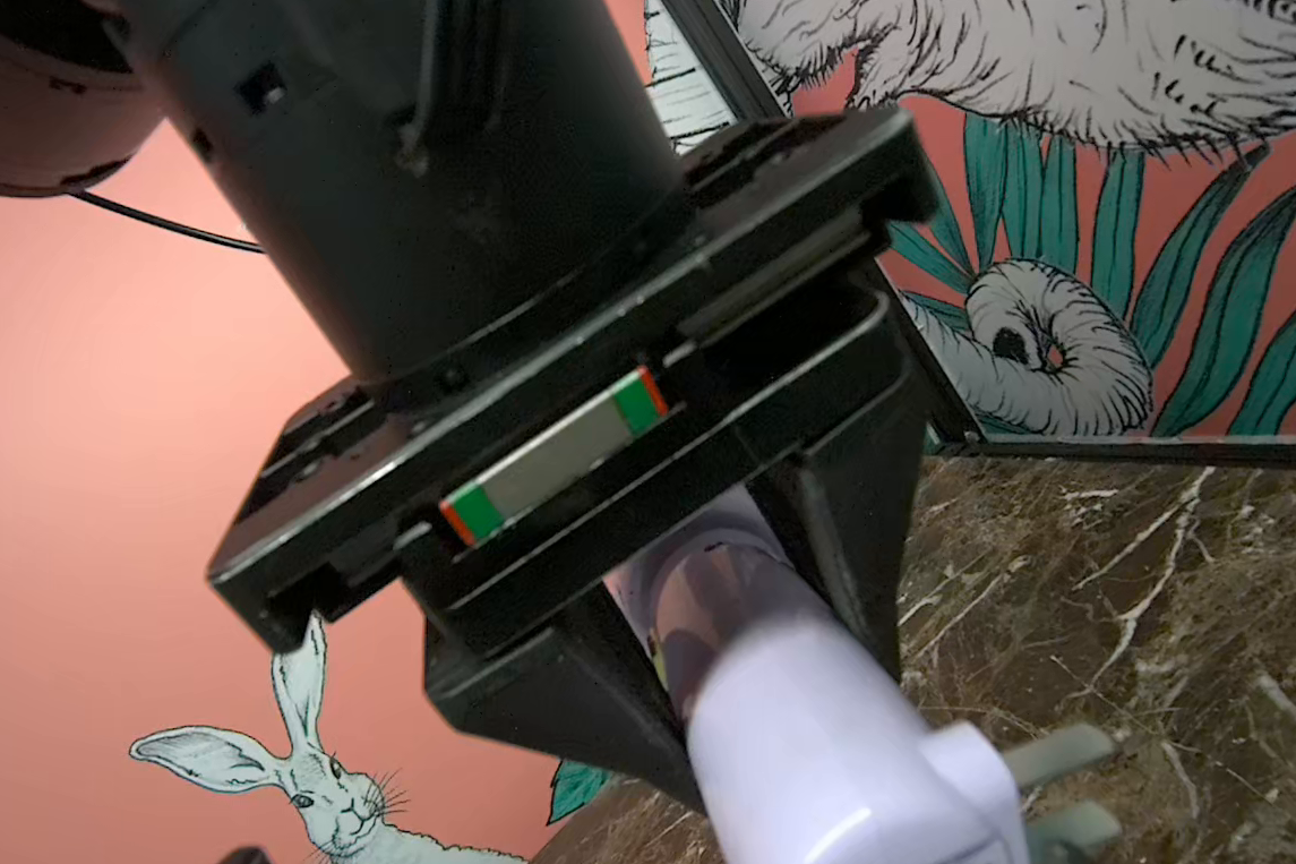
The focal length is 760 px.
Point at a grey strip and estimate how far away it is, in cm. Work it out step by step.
Position in the image: (552, 460)
Edges: (452, 530), (660, 387)
Span in pixels = √((660 - 452)² + (530 - 387)²) = 252 px
Real span ≈ 3.0 cm
Distance = focal length × real span / span in pixels = 760 × 3.0 / 252 = 9.0 cm
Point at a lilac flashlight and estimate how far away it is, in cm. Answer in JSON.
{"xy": [823, 805], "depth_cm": 9.5}
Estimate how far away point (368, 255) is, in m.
0.087
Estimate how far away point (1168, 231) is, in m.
0.509
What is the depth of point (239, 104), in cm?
8.1
